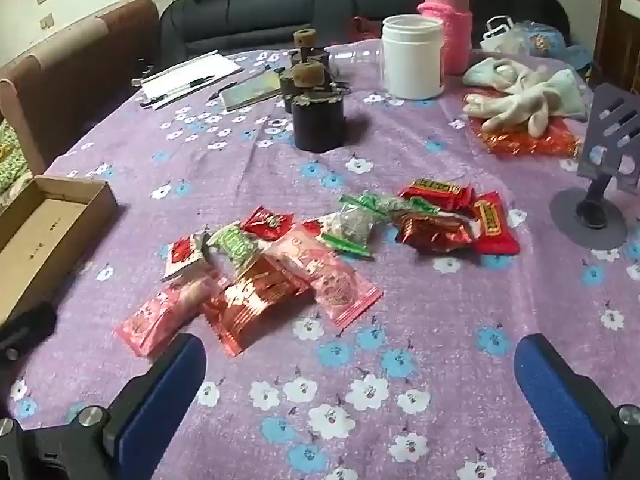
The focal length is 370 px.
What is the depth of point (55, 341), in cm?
23.1
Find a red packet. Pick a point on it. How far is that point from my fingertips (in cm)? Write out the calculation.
Where the fingertips would meet: at (364, 328), depth ≈ 12.9 cm
Red packet: at (345, 294), depth ≈ 25.3 cm
Ahead = object depth - fingertip depth = 25.3 - 12.9 = 12.4 cm
Right of the fingertips ≈ -1.2 cm
Down from the fingertips ≈ 1.0 cm
Distance = √(ahead² + right² + down²) = √(12.4² + (-1.2)² + 1.0²) = 12.5 cm
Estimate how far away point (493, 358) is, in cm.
21.6
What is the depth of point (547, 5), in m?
1.147
